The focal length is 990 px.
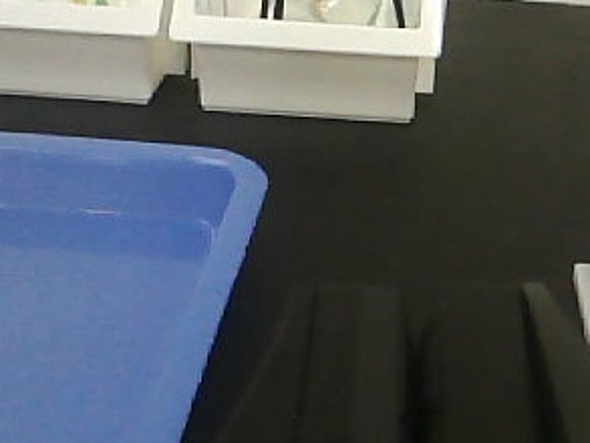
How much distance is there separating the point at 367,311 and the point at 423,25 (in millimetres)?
468

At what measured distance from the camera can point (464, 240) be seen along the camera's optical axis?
0.487 m

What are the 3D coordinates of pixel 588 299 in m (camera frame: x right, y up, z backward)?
(0.129, -0.035, -0.435)

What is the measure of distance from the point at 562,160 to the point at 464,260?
131 millimetres

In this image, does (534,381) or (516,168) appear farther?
(516,168)

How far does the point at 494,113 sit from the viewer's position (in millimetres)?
617

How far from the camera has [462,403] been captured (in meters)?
0.092

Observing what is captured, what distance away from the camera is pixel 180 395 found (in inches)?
13.41

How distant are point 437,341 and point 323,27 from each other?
47.3 centimetres

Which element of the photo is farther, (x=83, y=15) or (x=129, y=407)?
(x=83, y=15)

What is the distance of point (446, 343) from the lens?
10.1cm

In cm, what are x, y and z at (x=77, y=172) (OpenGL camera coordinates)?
(-10.3, 2.4, -49.5)

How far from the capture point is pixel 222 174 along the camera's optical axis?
0.481m

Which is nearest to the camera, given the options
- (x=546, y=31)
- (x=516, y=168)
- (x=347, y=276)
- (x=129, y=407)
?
(x=129, y=407)

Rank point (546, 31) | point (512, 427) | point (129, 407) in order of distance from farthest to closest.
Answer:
point (546, 31) > point (129, 407) > point (512, 427)

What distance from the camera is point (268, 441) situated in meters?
0.088

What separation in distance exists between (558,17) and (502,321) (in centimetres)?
72.8

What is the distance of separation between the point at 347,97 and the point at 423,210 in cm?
11.2

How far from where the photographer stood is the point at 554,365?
9.4cm

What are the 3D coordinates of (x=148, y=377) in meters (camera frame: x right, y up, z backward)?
(-0.054, -0.058, -0.397)

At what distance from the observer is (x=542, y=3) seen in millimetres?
819

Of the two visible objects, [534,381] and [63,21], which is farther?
[63,21]

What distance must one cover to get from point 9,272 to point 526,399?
39.4 centimetres
